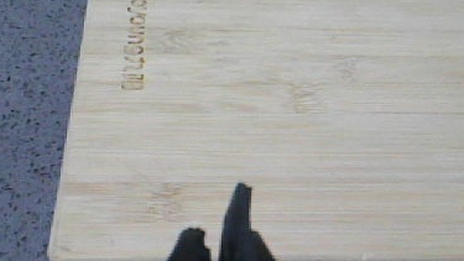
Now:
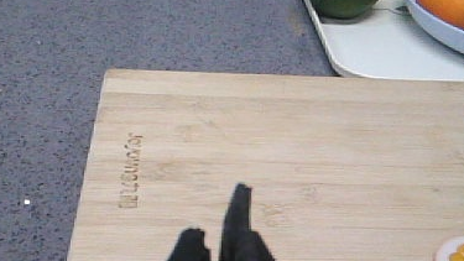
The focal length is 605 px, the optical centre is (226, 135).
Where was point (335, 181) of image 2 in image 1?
[378, 52]
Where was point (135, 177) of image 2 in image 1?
[140, 50]
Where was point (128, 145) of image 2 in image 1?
[131, 7]
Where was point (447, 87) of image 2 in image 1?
out of view
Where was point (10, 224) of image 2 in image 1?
[0, 105]
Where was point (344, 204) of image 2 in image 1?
[387, 82]
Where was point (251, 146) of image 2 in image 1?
[278, 7]
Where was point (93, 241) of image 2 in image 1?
[92, 132]
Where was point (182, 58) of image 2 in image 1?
out of view
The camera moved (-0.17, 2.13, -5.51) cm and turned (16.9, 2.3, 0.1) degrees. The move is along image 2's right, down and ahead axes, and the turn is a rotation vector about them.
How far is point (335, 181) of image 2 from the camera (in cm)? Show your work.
In image 1: (378, 52)
Lens distortion: small
Corrected for the turn = (378, 52) rotated by (-16.9, -2.3, -0.1) degrees = (353, 231)
Parallax in y = 231 - 181 = 50 px
Pixels from centre = 231 - 135 = 96 px
Depth = (focal length * move down - pixels from centre * move ahead) / parallax = (605 * 2.13 - 96 * (-5.51)) / 50 = (1288.65 - (-528.96)) / 50 = 1817.61 / 50 = 36.4 cm
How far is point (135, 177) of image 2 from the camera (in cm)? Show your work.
In image 1: (140, 50)
Lens distortion: small
Corrected for the turn = (140, 50) rotated by (-16.9, -2.3, -0.1) degrees = (115, 230)
Parallax in y = 230 - 177 = 53 px
Pixels from centre = 230 - 135 = 95 px
Depth = (focal length * move down - pixels from centre * move ahead) / parallax = (605 * 2.13 - 95 * (-5.51)) / 53 = (1288.65 - (-523.45)) / 53 = 1812.1 / 53 = 34.2 cm
